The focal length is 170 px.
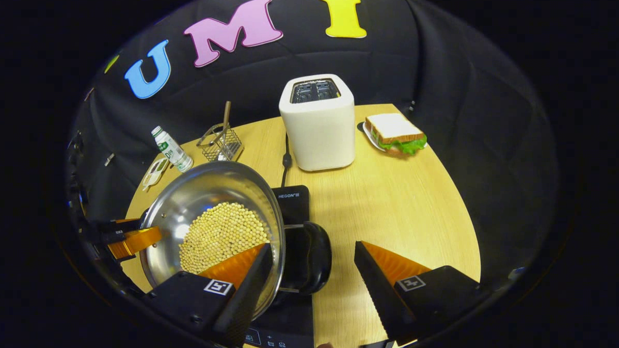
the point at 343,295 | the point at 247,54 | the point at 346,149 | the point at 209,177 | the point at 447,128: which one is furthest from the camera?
the point at 447,128

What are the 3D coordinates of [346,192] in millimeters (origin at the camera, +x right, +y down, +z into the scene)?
(66, 39, 293)

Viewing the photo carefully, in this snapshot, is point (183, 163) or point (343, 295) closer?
point (343, 295)

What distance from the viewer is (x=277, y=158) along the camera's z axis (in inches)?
16.04

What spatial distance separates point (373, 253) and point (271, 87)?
2.234 feet

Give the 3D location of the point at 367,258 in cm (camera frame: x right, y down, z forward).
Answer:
(4.4, 7.4, 10.7)

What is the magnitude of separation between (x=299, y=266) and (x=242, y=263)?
0.350 feet

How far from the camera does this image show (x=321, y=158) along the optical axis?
12.05 inches

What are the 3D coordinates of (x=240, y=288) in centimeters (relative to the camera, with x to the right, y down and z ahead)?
(-4.1, 7.6, 6.9)

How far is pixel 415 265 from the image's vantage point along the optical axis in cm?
8.1

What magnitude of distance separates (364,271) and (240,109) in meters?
0.748

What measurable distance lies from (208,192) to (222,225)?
0.243 ft

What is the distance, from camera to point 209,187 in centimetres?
25.0

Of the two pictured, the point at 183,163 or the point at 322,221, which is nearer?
the point at 322,221

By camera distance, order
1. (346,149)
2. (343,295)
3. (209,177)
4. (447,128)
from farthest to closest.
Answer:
(447,128) → (346,149) → (209,177) → (343,295)

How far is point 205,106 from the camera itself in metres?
0.590

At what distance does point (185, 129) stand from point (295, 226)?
0.842 m

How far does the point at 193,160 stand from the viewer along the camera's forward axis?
19.68 inches

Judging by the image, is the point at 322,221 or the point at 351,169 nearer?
the point at 322,221

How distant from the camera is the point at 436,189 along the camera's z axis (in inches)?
9.70

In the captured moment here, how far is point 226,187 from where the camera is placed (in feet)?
0.813

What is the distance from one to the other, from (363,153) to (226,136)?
0.362m

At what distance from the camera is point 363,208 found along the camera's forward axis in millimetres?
264
